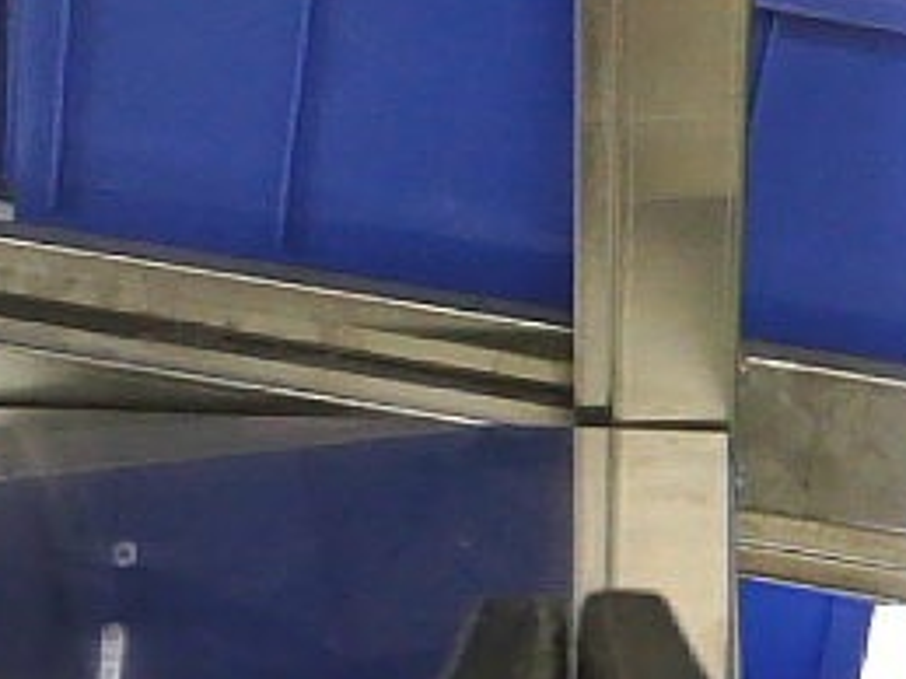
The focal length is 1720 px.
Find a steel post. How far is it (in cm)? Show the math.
Position in the image: (669, 33)
Edge pixels: (577, 107), (745, 108)
Apparent size = sqrt((745 - 577)^2 + (108 - 107)^2) = 168 px
Real size ≈ 6.4 cm
Distance = focal length * real size / apparent size = 1720 * 6.4 / 168 = 65.5 cm
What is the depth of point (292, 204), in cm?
76.2
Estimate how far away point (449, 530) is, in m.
0.59
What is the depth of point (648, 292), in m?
0.67
